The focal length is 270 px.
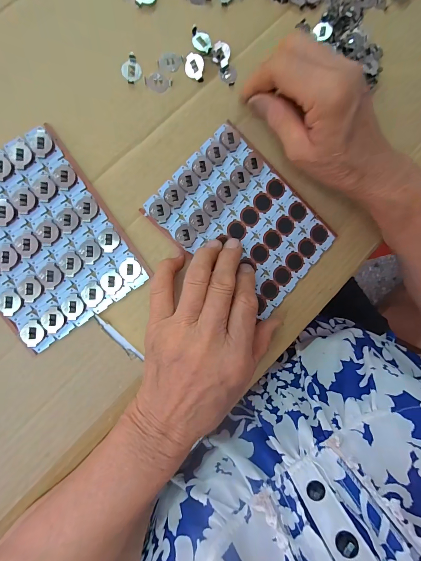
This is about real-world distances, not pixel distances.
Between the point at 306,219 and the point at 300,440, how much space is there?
0.188 meters

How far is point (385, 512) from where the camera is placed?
15.4cm

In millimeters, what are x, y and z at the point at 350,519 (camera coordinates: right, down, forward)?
(80, 137, 156)

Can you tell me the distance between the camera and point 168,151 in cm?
24.0

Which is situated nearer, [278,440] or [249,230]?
[278,440]

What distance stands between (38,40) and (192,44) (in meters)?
0.128

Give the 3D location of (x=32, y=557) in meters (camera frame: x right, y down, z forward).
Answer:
(-0.117, 0.182, 0.178)

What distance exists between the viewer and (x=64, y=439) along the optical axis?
224mm

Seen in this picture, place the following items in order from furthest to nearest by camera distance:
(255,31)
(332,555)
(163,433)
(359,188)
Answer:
(255,31)
(359,188)
(163,433)
(332,555)

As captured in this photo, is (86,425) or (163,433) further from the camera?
(86,425)

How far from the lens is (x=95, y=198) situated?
0.225m

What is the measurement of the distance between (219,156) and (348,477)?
25.7 centimetres

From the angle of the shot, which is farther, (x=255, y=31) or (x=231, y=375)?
(x=255, y=31)

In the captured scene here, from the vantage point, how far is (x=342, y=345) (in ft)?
0.891

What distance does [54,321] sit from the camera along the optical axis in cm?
21.8

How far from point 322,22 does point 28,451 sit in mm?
459

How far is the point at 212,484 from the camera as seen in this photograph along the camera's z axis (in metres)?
0.204

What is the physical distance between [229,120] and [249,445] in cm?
28.2

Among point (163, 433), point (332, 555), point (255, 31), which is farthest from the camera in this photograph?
point (255, 31)

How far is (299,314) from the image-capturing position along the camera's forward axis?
0.260 metres

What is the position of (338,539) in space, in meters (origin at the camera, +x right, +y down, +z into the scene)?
(0.071, 0.144, 0.150)

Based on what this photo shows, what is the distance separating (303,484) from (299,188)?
0.238m

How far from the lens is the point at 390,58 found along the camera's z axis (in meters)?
0.275
